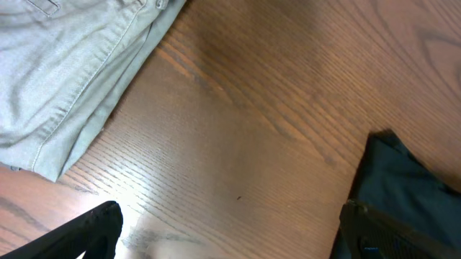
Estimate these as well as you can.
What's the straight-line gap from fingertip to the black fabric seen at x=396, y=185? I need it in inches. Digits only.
15.1

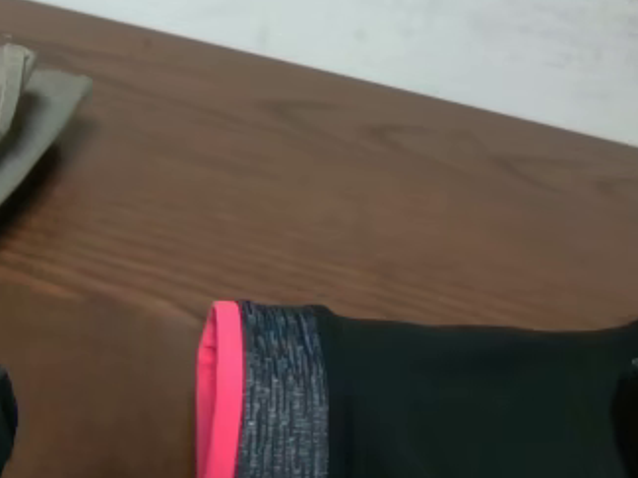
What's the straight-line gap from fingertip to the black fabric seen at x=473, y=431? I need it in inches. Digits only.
9.0

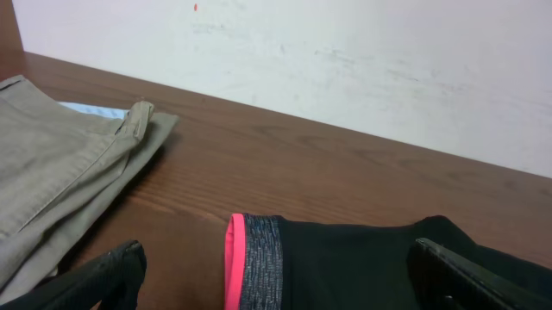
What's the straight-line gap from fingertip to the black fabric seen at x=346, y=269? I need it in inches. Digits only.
8.3

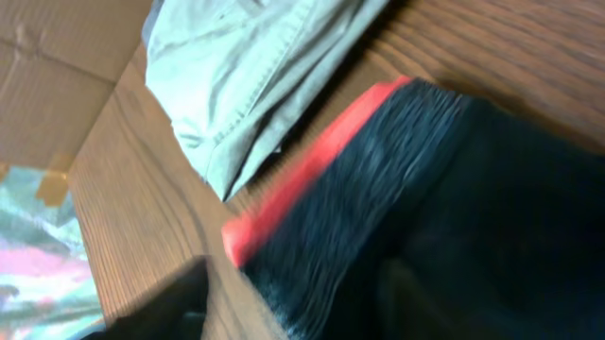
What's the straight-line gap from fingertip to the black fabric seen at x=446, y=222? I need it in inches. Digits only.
3.9

